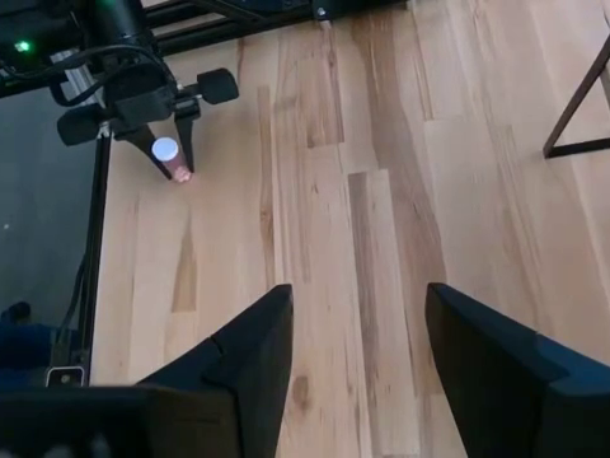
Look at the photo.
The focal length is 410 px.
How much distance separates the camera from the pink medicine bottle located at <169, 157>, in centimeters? About 44.9 cm from the camera.
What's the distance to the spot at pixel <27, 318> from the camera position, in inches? 61.4 in or so.
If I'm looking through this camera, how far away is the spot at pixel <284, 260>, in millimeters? The camera is 445 mm from the spot at pixel <284, 260>.
